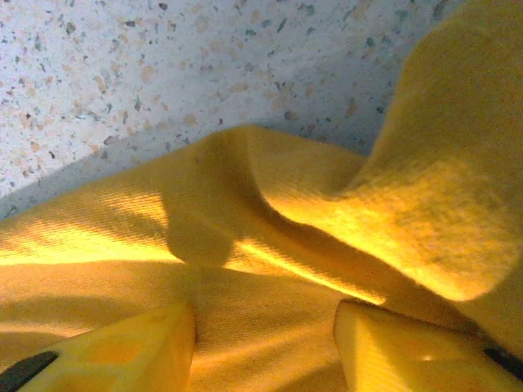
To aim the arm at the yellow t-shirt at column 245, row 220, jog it 0.006 m to the left and 0.031 m up.
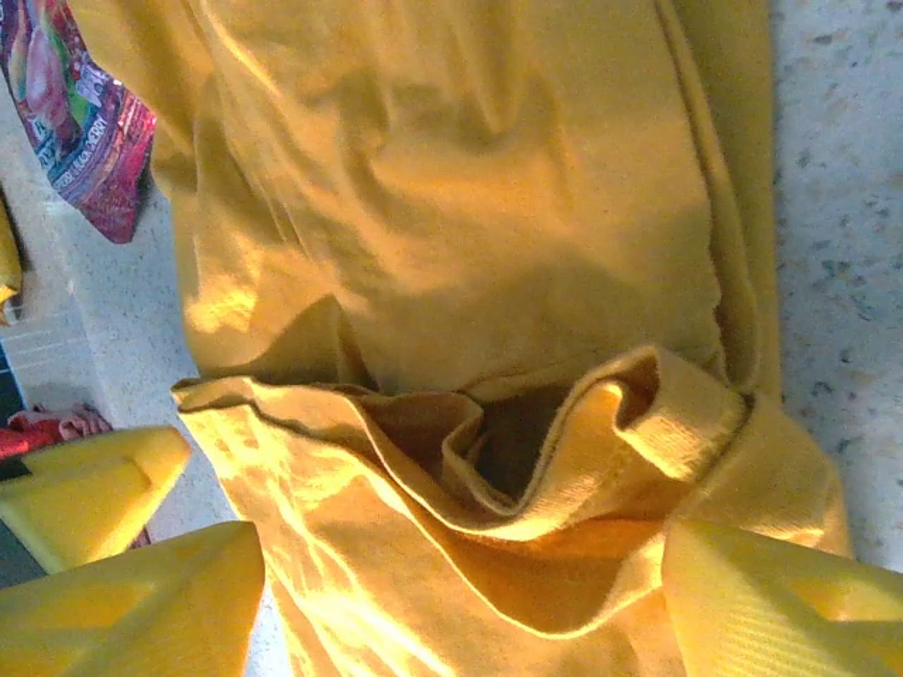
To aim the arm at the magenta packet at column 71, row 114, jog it 0.177 m to the left and 0.056 m up.
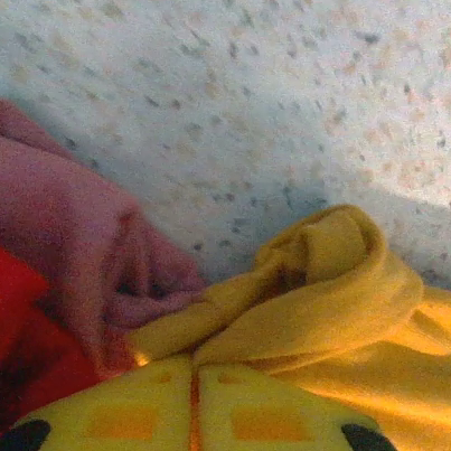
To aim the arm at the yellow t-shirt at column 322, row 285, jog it 0.026 m to the right and 0.020 m up.
